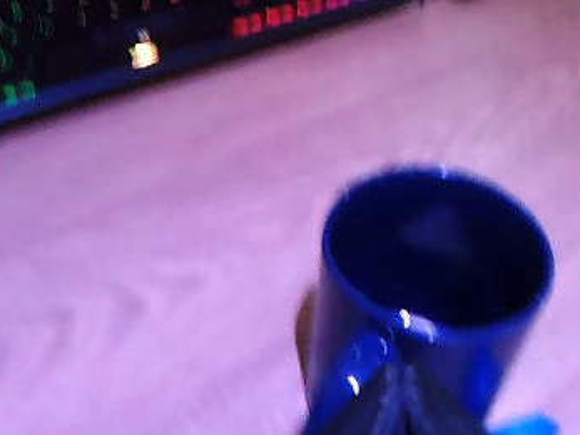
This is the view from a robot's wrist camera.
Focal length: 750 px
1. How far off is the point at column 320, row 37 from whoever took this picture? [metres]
Somewhere near 0.518 metres.
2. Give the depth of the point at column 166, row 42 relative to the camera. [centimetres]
45.0 centimetres.
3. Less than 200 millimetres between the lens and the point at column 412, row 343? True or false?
false
